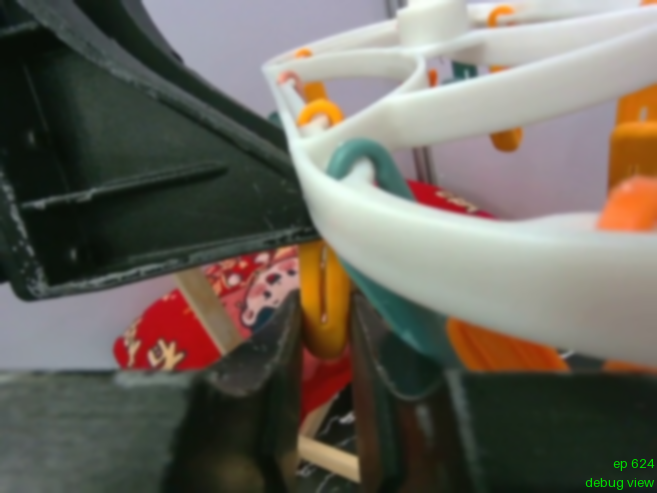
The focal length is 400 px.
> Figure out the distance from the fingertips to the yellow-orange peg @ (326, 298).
2.4 cm
